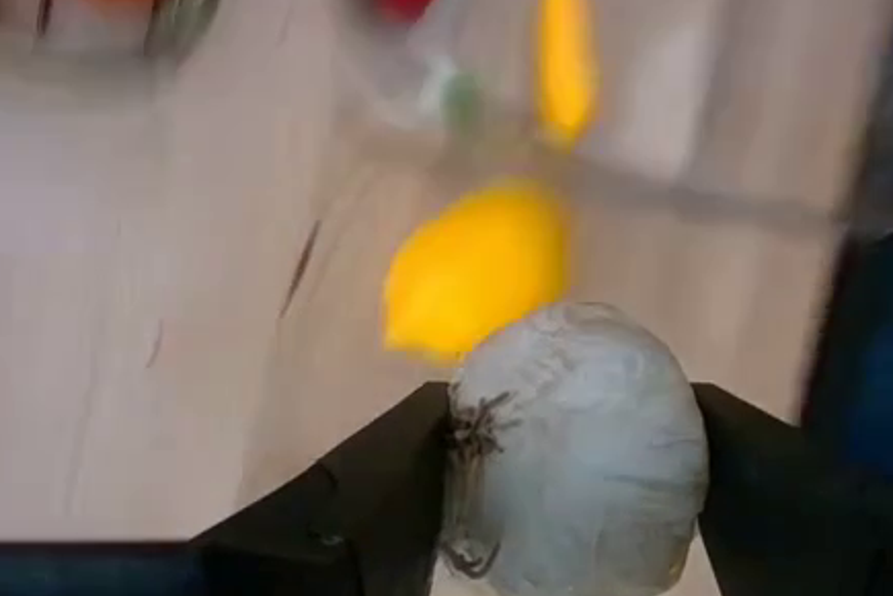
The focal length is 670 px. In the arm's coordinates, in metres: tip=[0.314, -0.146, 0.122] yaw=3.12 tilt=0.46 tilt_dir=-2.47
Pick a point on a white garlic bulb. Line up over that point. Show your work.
White garlic bulb: at (577, 459)
Spot straight below the gripper: (572, 417)
Gap right in the image ~ -0.011 m
Gap up in the image ~ 0.001 m
Image right, in the arm's axes = (cos(yaw), sin(yaw)) = (cos(3.12), sin(3.12)) = (-1.000, 0.022)
Image up, in the arm's axes = (-sin(yaw), cos(yaw)) = (-0.022, -1.000)
Move = gap right * image right + gap up * image up = -0.011 * (-1.000, 0.022) + 0.001 * (-0.022, -1.000) = (0.011, -0.001) m
Goal = tip + move = (0.314, -0.146) + (0.011, -0.001) = (0.325, -0.147) m
Length of the move = sqrt(0.011**2 + (-0.001)**2) = 0.011 m
Lined up already (within 0.02 m)? 0.011 < 0.02, so yes
